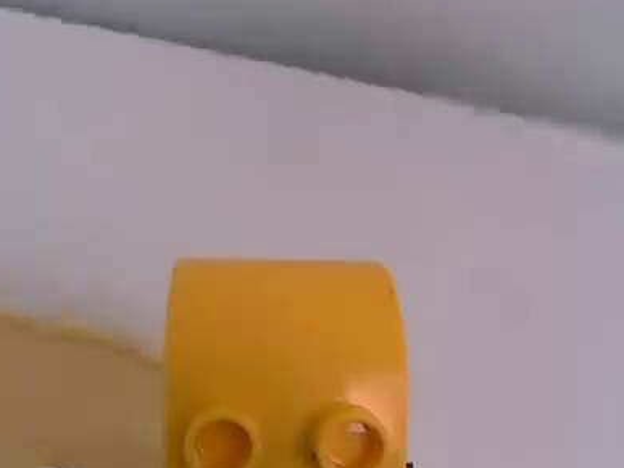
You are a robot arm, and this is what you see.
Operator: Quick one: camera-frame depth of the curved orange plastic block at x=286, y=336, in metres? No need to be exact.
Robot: Depth: 0.08 m.
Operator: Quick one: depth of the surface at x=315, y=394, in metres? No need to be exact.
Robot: It's 0.08 m away.
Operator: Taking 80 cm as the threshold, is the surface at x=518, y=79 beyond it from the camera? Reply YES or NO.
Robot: NO
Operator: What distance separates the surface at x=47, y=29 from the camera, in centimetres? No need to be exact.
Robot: Close to 31 cm.
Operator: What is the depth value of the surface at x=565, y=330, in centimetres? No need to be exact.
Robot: Its depth is about 28 cm.
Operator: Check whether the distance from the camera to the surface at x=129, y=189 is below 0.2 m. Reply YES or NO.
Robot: NO
